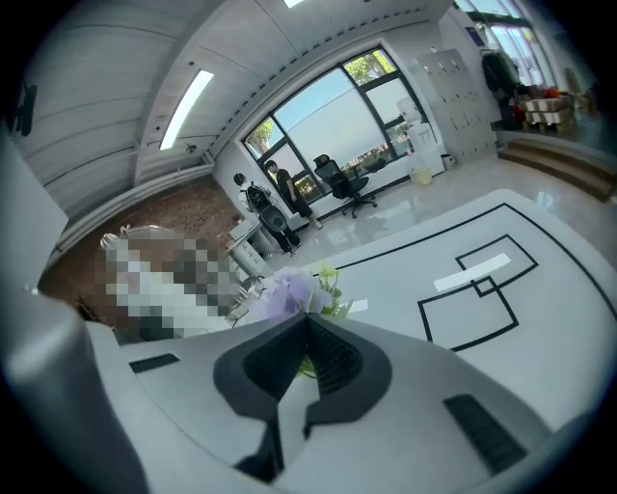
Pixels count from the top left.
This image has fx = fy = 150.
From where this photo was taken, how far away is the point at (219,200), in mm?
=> Close to 3076 mm.
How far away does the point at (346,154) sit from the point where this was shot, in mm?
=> Its depth is about 2533 mm.
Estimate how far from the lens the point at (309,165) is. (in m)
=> Approximately 2.819 m.
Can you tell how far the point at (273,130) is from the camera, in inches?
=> 100.5 in or so.
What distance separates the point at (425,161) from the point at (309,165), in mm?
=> Looks like 2131 mm.
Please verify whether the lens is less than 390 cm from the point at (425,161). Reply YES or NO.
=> YES.
